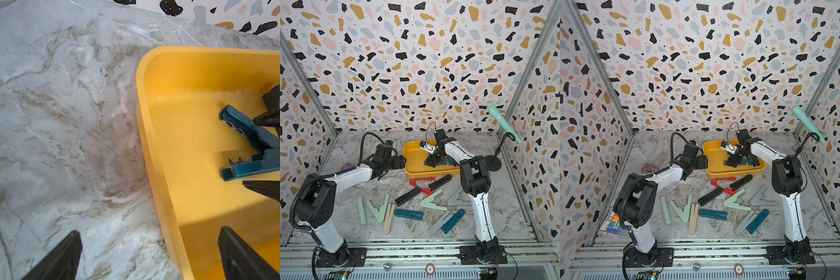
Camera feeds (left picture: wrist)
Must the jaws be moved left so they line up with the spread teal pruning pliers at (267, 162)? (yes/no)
No.
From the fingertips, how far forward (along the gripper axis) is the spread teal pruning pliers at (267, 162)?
108 millimeters.
